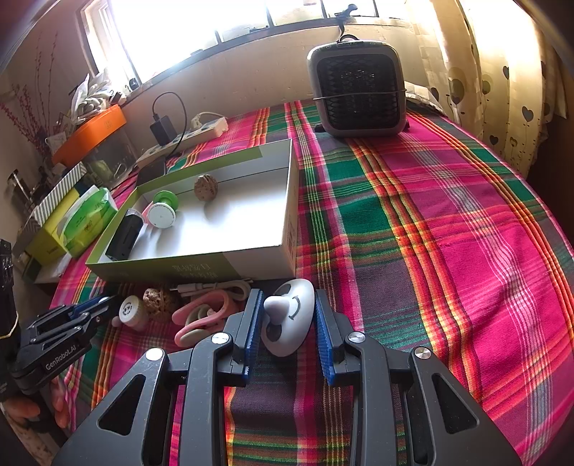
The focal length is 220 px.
Q1. How much distance separates the camera from the spot at <202, 108>? A rough figure will do. Write numbers in words.
A1. five hundred eight millimetres

Q2. How much distance separates the camera from the spot at <430, 199>? A rough figure will do. Write numbers in words.
A2. one hundred sixty-three millimetres

Q3. How much distance separates the camera from the spot at <327, 147>? A rough figure will do. Write numbers in words.
A3. two hundred sixty millimetres

